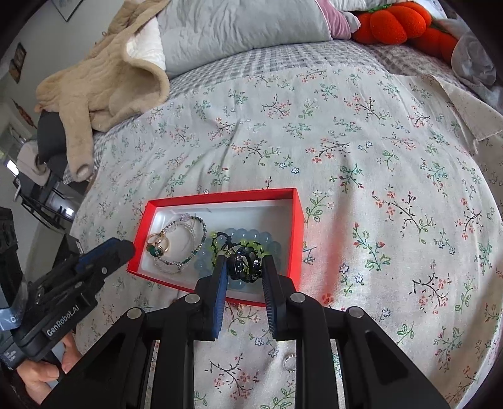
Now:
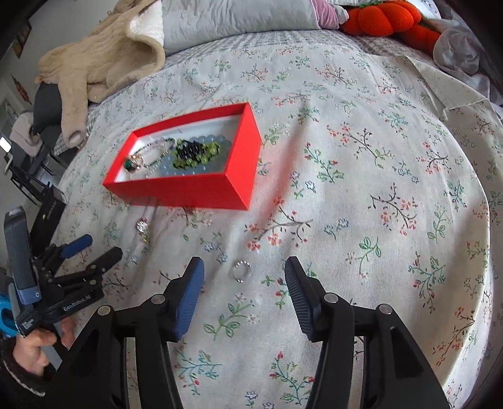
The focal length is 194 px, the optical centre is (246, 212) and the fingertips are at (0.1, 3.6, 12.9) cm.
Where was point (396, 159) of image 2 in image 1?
[437, 227]
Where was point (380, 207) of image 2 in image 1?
[419, 291]
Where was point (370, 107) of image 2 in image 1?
[411, 157]
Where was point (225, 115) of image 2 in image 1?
[267, 199]
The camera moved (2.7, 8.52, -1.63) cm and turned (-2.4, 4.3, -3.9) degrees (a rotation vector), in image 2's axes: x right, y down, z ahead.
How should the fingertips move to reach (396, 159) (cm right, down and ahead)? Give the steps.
In image 1: (437, 227)
Lens distortion: too large to triangulate
Depth by eye ≈ 16.2 cm
Right of the camera ≈ 16.7 cm
Down from the camera ≈ -6.0 cm
Offset = (right, down, depth) - fingertips = (16.7, -6.0, 16.2) - (0.1, 3.6, 12.9) = (16.6, -9.6, 3.3) cm
Would the fingertips close on that exact spot? no
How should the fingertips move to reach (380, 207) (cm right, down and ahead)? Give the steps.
In image 1: (419, 291)
Lens distortion: too large to triangulate
Depth by eye ≈ 14.8 cm
Right of the camera ≈ 12.4 cm
Down from the camera ≈ -0.5 cm
Offset = (right, down, depth) - fingertips = (12.4, -0.5, 14.8) - (0.1, 3.6, 12.9) = (12.3, -4.1, 1.9) cm
Would the fingertips close on that exact spot? no
